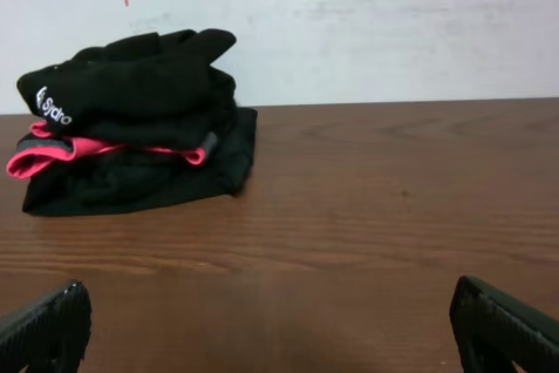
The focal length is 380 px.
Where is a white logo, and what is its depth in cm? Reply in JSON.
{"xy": [45, 104], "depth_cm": 33.6}
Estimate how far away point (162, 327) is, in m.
0.278
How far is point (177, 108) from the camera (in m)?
0.365
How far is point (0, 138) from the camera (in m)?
0.555
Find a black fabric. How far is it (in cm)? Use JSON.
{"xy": [138, 93], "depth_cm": 35.2}
